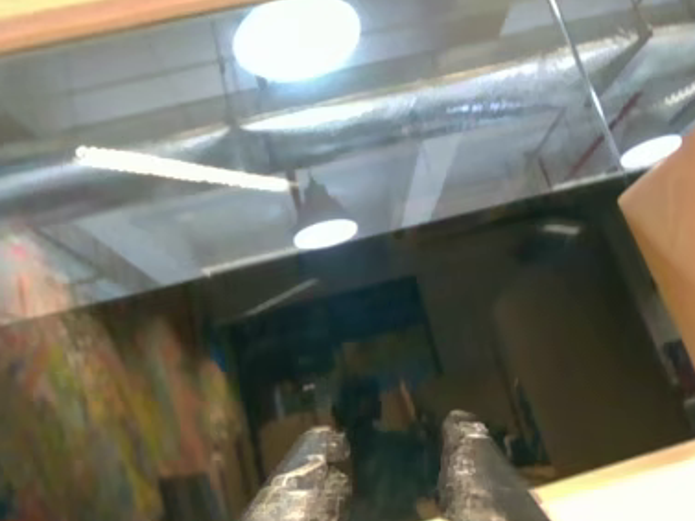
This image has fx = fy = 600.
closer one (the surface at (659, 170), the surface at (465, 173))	surface at (659, 170)
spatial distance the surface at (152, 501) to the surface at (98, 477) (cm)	9
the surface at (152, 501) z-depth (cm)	88
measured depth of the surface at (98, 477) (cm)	89
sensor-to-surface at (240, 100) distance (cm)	138
